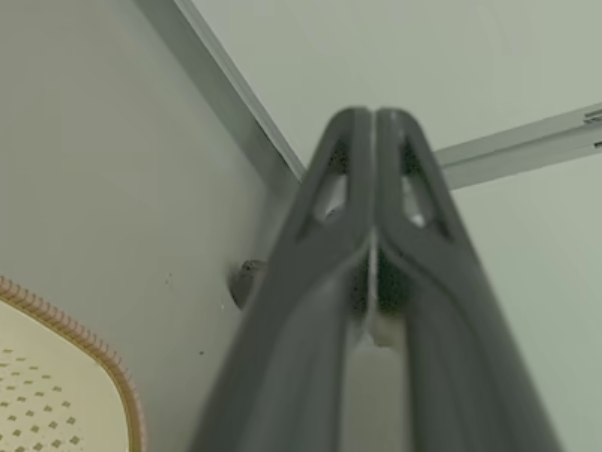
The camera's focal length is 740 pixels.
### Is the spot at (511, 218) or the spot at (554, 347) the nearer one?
The spot at (511, 218)

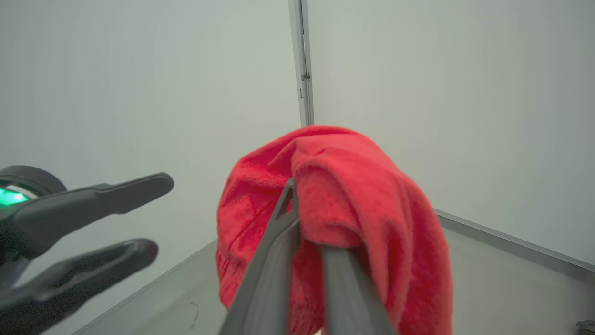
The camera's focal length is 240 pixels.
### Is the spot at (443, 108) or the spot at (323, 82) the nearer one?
The spot at (443, 108)

